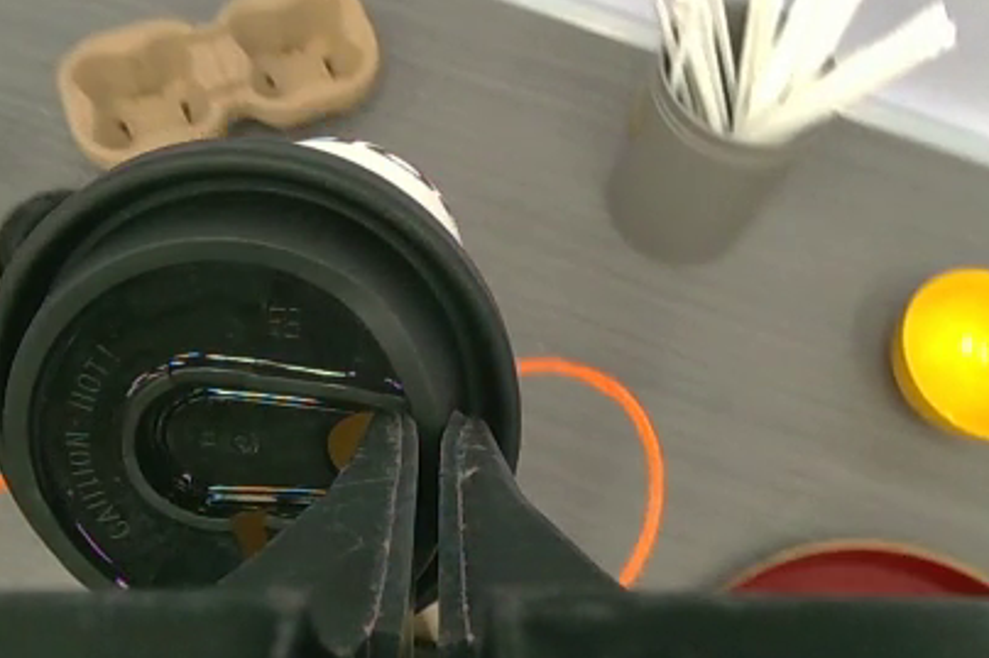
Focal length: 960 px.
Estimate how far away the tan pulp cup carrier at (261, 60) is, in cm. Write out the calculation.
True size ≈ 21.3 cm
Edges: (66, 116), (370, 29)
Size in pixels = sqrt((370 - 66)^2 + (116 - 29)^2) = 316 px
Distance from the camera = focal length * true size / size in pixels = 960 * 21.3 / 316 = 64.7 cm
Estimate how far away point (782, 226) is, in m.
0.69
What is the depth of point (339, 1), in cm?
68.0
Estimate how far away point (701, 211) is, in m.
0.61
